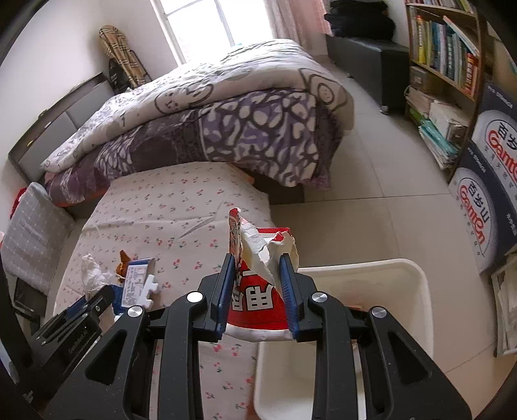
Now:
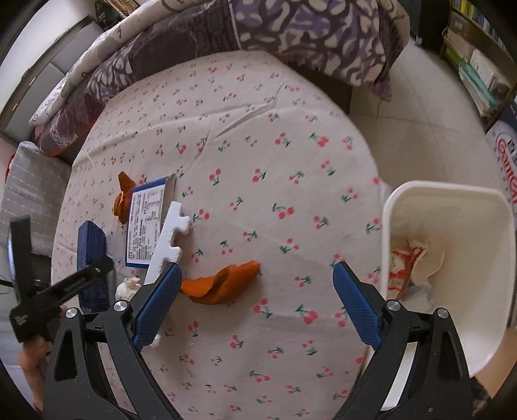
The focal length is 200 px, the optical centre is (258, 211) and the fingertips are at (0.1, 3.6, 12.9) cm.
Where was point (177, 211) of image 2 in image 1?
[151, 280]
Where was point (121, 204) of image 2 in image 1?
[120, 270]
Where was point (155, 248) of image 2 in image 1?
[138, 299]
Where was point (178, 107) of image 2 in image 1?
[160, 210]
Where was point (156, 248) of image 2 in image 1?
[139, 299]
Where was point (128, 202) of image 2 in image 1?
[125, 270]
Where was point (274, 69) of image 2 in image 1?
[222, 185]
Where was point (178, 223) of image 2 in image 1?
[151, 286]
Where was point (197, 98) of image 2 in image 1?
[172, 205]
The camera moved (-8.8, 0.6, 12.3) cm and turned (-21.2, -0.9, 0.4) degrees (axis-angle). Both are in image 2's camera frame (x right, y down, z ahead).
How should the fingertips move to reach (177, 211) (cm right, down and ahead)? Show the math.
Same point in image 1: (151, 280)
Lens distortion: too large to triangulate
Depth by eye: about 17.5 cm
Right of the camera: about -7.5 cm
Down from the camera: about 0.0 cm
Offset = (right, down, depth) - fingertips = (-7.5, 0.0, 17.5) - (0.1, 3.6, 12.9) = (-7.6, -3.6, 4.6) cm
Is that point where the fingertips would close? no
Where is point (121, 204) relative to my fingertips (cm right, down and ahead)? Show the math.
Same point in image 1: (120, 270)
Lens distortion: too large to triangulate
Depth by eye: about 19.5 cm
Right of the camera: about -16.2 cm
Down from the camera: about -0.9 cm
Offset = (right, down, depth) - fingertips = (-16.2, -0.9, 19.5) - (0.1, 3.6, 12.9) = (-16.3, -4.5, 6.6) cm
Is that point where the fingertips would close? no
